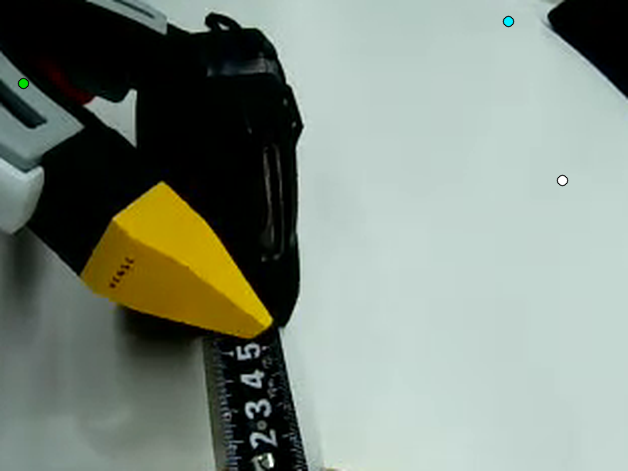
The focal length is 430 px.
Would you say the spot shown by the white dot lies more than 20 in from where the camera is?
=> No
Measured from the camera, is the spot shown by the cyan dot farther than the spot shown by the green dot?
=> Yes
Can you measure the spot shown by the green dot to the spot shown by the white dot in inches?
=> 10.4 in
